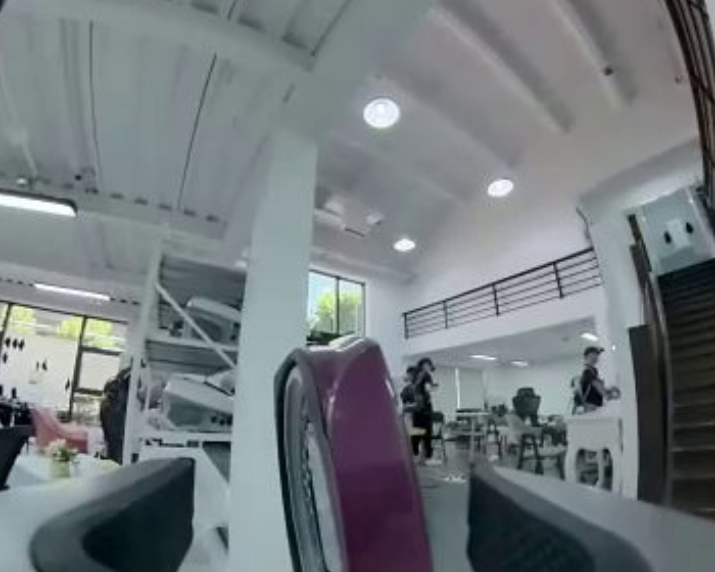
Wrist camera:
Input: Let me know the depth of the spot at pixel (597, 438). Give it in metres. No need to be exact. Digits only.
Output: 1.7
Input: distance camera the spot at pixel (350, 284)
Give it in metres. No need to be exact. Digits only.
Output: 8.4
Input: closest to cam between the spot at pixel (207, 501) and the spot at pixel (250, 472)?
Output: spot at pixel (250, 472)
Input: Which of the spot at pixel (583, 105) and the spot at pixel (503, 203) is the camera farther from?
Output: spot at pixel (503, 203)
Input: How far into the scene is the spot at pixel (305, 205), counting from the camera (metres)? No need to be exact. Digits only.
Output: 1.6
